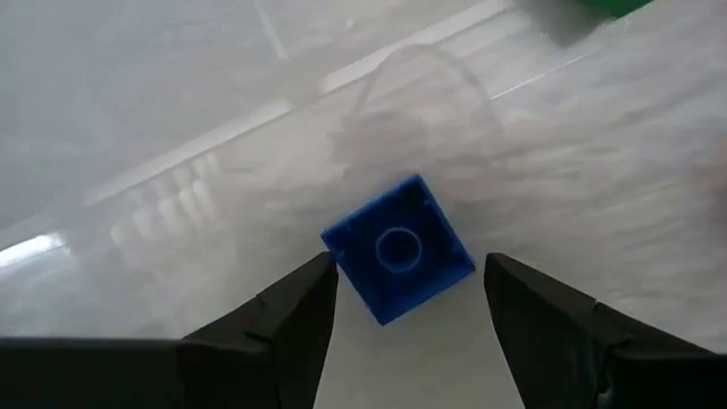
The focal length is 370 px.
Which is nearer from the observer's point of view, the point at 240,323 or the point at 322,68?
the point at 240,323

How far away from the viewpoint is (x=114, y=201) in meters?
0.124

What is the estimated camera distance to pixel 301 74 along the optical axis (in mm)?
117

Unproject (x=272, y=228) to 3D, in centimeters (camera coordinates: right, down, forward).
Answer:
(-3.2, 0.7, 12.4)

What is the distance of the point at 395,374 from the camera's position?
132 mm

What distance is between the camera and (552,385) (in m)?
0.071

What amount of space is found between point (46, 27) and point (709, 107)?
8.36 inches

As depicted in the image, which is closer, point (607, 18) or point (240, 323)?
point (240, 323)

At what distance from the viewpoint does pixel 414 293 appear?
0.410 feet

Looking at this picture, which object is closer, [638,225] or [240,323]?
[240,323]

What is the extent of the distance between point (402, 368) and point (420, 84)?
0.321 ft

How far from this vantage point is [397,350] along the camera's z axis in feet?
0.428

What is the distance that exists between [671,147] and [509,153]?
0.053m

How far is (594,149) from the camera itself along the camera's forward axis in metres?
0.119

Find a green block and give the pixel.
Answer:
(601, 9)

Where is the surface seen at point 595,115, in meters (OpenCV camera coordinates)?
(0.074, -0.030, 0.117)

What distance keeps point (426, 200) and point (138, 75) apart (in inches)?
4.00

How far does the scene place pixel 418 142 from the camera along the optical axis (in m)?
0.119
